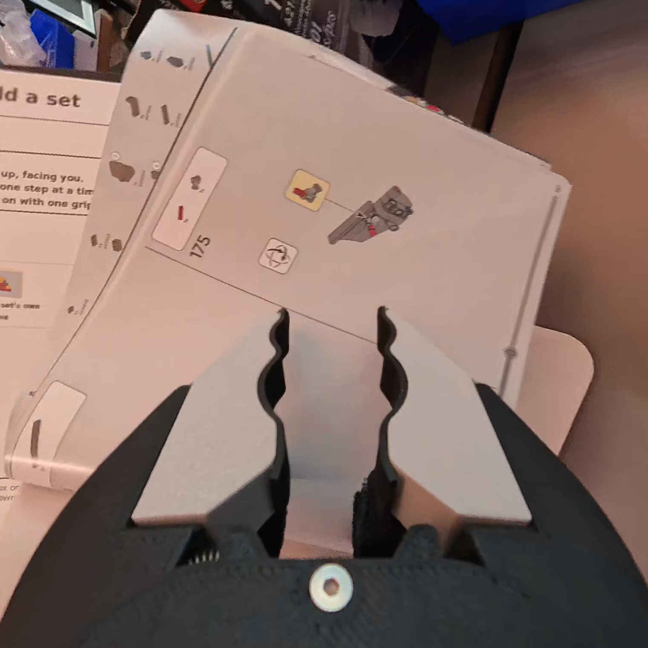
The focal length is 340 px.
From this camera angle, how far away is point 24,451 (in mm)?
148

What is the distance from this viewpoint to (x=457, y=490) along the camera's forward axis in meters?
0.063

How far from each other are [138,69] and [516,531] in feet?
0.816

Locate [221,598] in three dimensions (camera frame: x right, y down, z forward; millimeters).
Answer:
(-14, 38, 46)

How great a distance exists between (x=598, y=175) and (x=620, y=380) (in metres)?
0.161

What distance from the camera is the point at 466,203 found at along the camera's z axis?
0.184 meters

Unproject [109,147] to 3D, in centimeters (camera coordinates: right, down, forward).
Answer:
(-10.6, -8.7, 18.3)

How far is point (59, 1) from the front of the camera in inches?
33.63

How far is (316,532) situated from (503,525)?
10.7 cm

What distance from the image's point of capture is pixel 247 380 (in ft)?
0.309

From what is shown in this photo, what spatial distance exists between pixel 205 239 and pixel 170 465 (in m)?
0.130

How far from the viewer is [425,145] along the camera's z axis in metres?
0.192

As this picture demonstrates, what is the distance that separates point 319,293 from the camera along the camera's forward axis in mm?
170

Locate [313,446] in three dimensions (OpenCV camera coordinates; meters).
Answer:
(-0.004, 0.056, 0.151)

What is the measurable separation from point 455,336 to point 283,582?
141 mm

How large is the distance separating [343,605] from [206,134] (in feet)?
0.674

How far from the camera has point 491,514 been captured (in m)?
0.059

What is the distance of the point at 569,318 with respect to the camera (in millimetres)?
278
